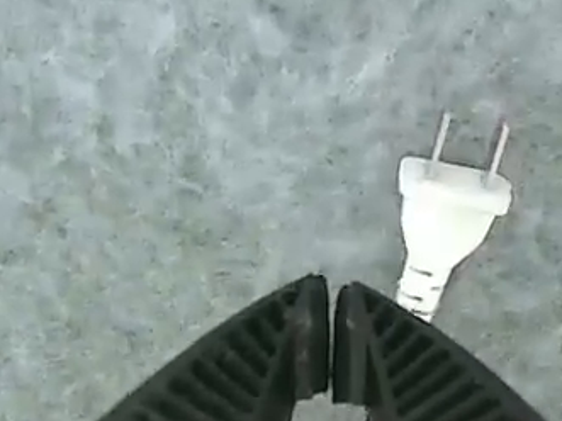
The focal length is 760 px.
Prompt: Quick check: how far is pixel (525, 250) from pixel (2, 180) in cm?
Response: 11.7 cm

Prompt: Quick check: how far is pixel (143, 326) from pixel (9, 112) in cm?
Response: 5.6 cm

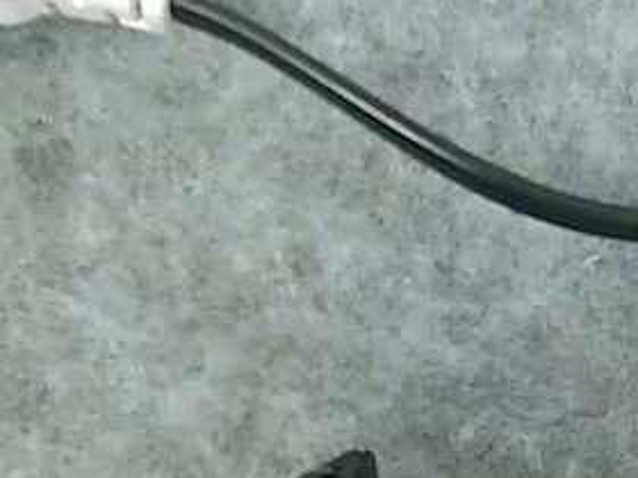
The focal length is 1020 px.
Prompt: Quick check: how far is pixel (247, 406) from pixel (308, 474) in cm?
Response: 1.4 cm

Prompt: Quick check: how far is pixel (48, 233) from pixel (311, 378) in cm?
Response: 3.7 cm

